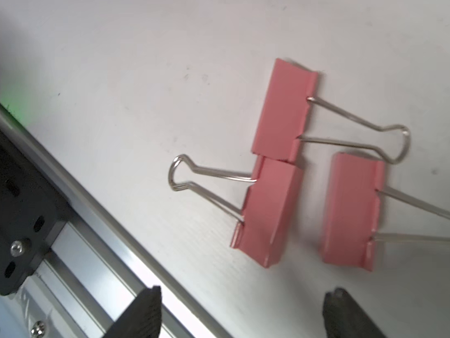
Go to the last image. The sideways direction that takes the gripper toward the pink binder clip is right.
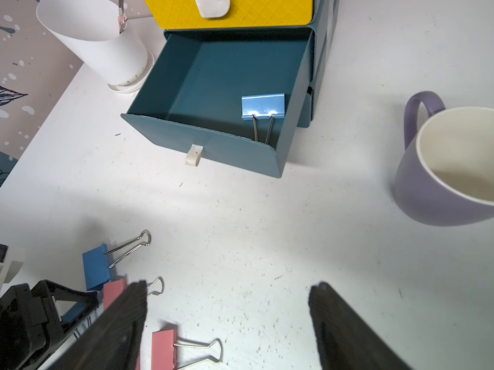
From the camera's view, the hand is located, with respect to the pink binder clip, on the right.
